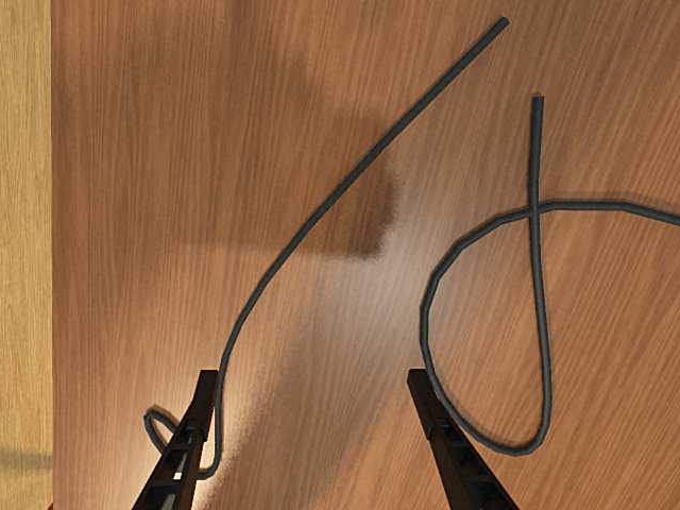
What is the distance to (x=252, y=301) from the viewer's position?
0.238 metres

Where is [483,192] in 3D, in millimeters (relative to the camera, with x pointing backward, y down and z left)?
(-225, -34, -79)

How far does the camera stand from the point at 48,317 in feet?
3.513

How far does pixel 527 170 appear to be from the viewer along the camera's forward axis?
222 millimetres

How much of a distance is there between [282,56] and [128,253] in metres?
0.149

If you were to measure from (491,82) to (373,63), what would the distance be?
0.200 ft

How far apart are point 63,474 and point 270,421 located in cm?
17.7

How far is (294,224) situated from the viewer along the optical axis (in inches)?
9.03

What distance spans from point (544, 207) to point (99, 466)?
13.93 inches

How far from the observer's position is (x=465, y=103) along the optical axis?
0.696 feet

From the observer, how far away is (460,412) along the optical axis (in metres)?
0.266

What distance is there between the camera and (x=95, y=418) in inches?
10.59

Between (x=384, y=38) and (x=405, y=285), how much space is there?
0.444 feet

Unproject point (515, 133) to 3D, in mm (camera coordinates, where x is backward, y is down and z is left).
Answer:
(-217, -64, -92)

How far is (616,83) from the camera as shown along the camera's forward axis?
211 millimetres

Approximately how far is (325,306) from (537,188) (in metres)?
0.134

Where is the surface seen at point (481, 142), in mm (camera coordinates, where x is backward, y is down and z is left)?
(-218, -60, -75)

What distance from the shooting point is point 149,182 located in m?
0.221

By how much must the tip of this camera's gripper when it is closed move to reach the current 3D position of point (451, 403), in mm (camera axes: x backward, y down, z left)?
(-114, 50, -81)
